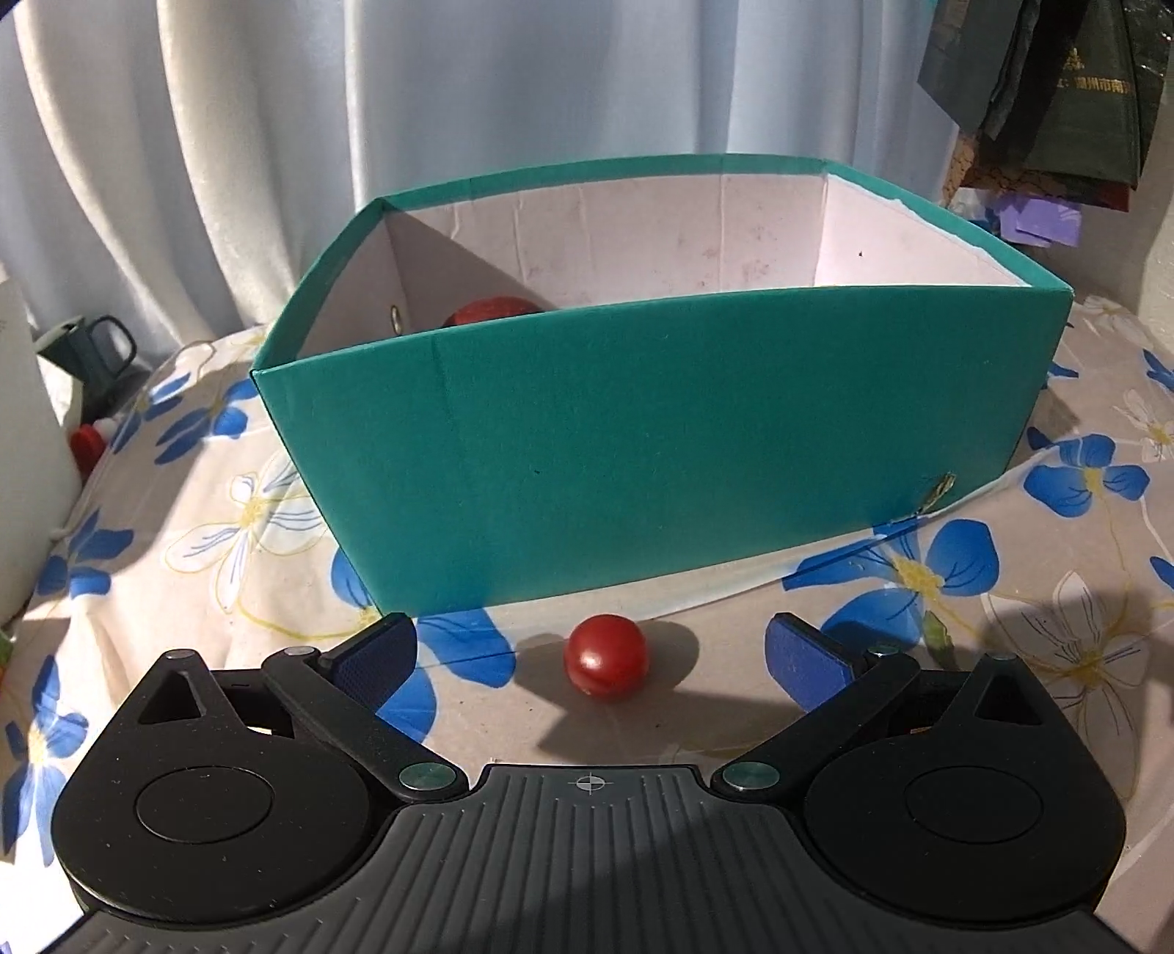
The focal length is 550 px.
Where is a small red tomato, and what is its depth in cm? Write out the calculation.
Position in the image: (606, 655)
Edge pixels: (606, 614), (606, 701)
Size in pixels = 701 − 614 = 87 px
True size ≈ 2.7 cm
Distance from the camera = focal length × true size ÷ size in pixels = 550 × 2.7 ÷ 87 = 17.1 cm
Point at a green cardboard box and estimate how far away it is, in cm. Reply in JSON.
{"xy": [661, 412], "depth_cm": 14.5}
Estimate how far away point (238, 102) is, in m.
0.274
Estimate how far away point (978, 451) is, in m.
0.187
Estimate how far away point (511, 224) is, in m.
0.292
